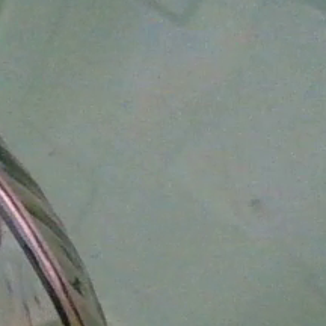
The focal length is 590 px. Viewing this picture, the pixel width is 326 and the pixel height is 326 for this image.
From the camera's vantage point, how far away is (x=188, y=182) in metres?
0.251

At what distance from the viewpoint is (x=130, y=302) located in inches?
10.88

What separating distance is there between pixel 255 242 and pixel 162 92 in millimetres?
72

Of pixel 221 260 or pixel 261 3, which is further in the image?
pixel 221 260

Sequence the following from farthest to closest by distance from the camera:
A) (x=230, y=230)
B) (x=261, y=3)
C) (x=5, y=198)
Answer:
1. (x=230, y=230)
2. (x=261, y=3)
3. (x=5, y=198)

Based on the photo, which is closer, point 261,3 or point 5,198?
point 5,198

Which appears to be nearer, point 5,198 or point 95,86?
point 5,198

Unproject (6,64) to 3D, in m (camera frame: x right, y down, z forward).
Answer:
(-0.076, -0.048, 0.288)

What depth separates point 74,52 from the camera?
0.267 m

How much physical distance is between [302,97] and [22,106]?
13.6 cm

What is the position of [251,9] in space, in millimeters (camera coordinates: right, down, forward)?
(32, -55, 225)

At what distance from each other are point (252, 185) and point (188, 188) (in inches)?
1.13

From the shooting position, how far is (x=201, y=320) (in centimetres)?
25.9

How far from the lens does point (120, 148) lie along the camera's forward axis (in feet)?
0.867

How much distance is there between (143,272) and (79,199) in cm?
4.6

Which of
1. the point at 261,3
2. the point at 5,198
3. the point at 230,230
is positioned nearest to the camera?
the point at 5,198

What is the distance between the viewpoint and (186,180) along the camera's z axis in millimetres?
251

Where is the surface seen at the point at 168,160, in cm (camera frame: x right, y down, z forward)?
(0.2, -0.1, 25.4)

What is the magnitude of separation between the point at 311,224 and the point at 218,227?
38 mm

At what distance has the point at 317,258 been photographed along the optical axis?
9.02 inches

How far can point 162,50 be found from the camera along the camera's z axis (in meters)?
0.246

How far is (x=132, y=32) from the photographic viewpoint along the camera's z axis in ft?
0.825
